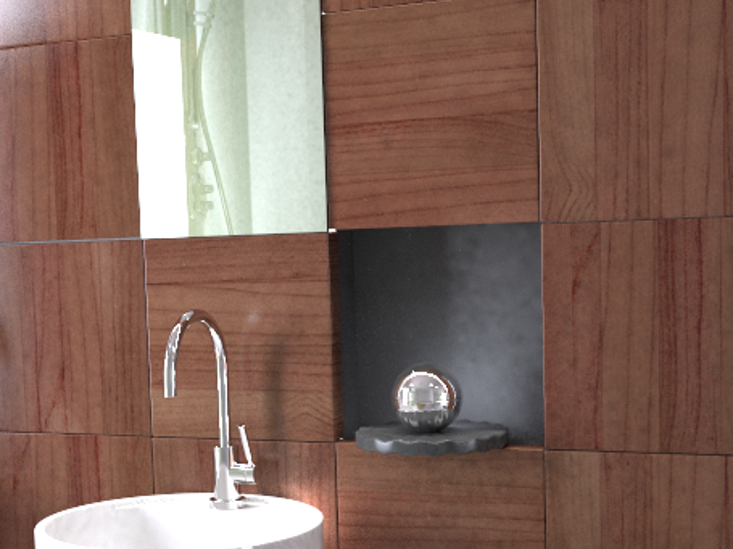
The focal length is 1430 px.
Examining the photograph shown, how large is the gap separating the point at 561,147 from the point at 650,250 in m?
0.19

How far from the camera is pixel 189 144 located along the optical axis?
7.26 ft

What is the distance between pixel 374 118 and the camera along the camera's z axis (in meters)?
2.11

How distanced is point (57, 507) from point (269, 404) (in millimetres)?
437

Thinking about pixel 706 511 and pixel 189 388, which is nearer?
pixel 706 511

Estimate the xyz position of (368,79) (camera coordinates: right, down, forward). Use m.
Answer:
(0.00, -0.28, 2.11)

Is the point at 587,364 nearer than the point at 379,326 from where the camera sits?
Yes

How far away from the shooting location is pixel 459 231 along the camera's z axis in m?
2.20

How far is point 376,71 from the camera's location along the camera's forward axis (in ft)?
6.92

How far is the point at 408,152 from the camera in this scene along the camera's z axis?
2097 mm

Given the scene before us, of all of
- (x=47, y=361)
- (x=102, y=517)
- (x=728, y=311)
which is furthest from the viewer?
(x=47, y=361)

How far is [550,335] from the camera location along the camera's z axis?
2.04 meters

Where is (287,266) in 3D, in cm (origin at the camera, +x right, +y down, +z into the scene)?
(-12, -1, 217)

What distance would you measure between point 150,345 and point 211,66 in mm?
447

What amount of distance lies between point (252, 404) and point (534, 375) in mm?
429

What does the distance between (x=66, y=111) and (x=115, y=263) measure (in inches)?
10.1

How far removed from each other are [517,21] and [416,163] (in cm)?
24

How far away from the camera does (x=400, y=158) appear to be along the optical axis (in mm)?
2102

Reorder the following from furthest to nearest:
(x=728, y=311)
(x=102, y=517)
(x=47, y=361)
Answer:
(x=47, y=361) > (x=102, y=517) > (x=728, y=311)

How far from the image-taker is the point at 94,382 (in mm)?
2297

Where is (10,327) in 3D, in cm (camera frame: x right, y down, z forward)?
(-60, 9, 235)

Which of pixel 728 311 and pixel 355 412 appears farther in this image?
pixel 355 412

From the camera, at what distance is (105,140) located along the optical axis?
2.27m
